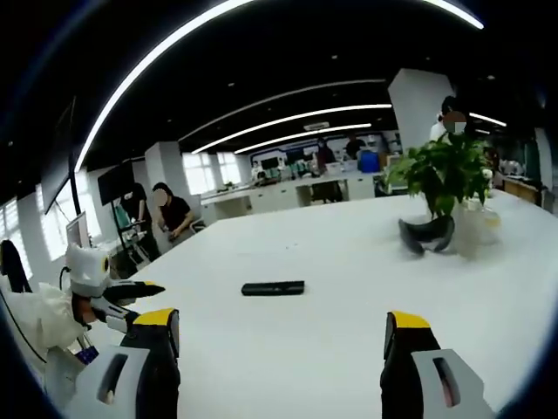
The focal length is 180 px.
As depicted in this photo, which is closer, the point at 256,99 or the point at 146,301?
the point at 146,301

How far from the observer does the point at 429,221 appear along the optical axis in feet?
1.756

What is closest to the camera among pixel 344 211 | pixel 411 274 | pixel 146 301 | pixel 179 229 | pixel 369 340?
pixel 369 340

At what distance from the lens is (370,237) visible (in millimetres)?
549

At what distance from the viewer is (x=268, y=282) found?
42.5 cm

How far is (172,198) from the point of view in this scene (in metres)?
1.855

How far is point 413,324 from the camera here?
0.073 m

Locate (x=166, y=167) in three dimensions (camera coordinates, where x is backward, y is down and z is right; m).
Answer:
(-3.116, -1.196, -2.336)

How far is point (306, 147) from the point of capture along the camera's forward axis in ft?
14.479

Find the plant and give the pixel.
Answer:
(446, 174)

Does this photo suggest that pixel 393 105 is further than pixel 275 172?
No

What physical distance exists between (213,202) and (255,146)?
7.873 ft

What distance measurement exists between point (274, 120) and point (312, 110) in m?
0.958

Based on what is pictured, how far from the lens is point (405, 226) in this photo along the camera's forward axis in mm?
395

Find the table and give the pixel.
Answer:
(454, 288)

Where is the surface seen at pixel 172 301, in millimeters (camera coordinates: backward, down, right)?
(-421, 213, -302)

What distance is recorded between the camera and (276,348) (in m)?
0.250

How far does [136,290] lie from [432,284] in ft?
1.857

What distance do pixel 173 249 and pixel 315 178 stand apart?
2503 millimetres
